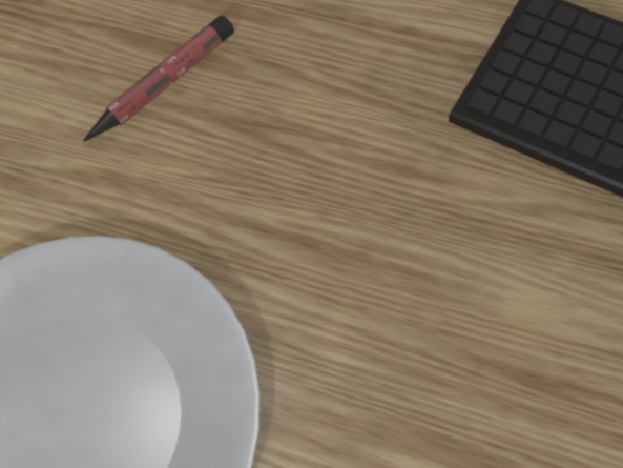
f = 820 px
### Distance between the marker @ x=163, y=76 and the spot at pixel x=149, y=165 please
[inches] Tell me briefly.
2.8 inches

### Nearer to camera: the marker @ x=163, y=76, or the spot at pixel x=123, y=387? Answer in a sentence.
That would be the spot at pixel x=123, y=387.

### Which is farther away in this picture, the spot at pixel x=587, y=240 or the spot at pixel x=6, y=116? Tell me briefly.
Looks like the spot at pixel x=6, y=116.

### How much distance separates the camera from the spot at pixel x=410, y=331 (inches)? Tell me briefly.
20.7 inches or so.

